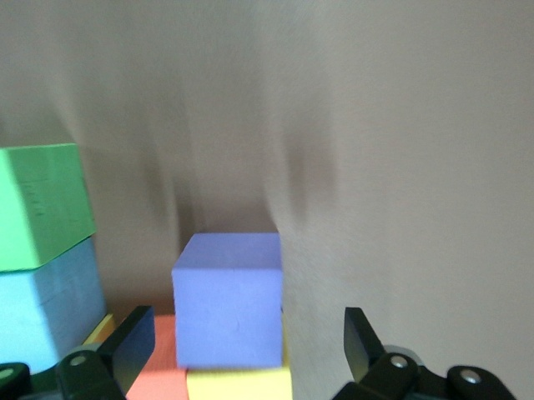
(1) how far left-right is the light blue block near (52, 304) relative to the hand
Report lengths in millimeters.
Solution: Left by 112 millimeters
(2) In this picture, how far from the camera is the green block near (45, 207) in millimeters?
Solution: Around 177 millimeters
(3) The green block near (45, 207): lateral and vertical shift needed to align the TCP in millimeters?
Solution: Left by 113 millimeters and up by 58 millimeters
